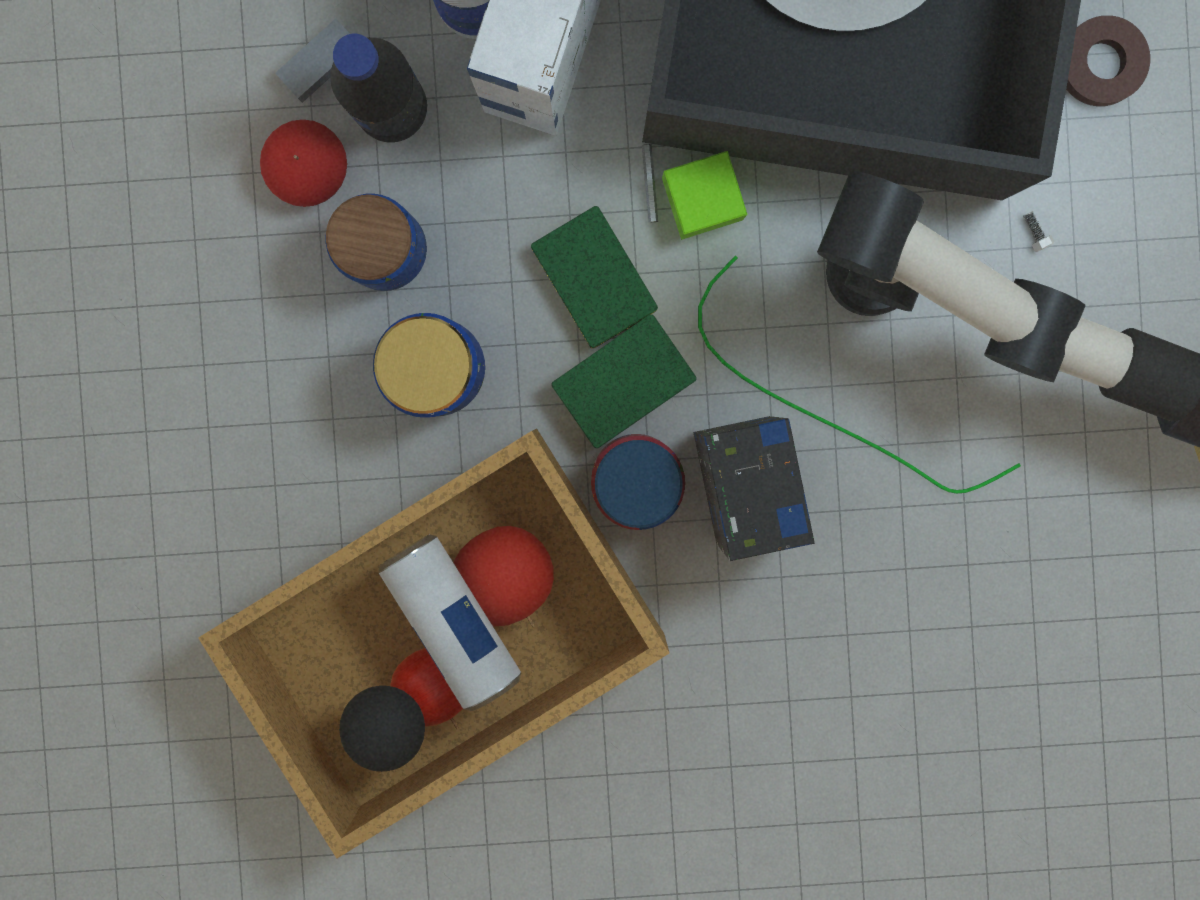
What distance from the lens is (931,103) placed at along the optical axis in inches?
61.08

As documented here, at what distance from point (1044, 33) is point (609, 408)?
1.453 feet

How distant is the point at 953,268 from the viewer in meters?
1.315

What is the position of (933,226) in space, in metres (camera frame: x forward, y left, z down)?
(1.557, -0.274, -0.184)

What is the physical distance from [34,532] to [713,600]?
56.4 cm

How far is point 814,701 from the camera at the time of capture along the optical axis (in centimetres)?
156.8

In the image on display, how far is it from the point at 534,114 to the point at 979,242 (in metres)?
0.384

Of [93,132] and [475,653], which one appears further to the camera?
[93,132]

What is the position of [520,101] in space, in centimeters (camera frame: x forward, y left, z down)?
(142.3, 6.0, -26.2)

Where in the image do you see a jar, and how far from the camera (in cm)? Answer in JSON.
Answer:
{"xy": [376, 242], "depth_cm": 144.1}

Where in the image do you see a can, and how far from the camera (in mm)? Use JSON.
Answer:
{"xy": [450, 623], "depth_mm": 1449}

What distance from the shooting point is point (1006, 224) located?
1.557 meters

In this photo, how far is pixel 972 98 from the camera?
1551 millimetres

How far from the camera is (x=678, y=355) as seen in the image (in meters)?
1.520

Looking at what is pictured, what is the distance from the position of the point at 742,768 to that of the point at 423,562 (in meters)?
0.332

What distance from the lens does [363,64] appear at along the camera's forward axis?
1324 mm

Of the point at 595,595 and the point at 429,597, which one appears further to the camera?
the point at 595,595

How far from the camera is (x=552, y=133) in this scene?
1.546 metres
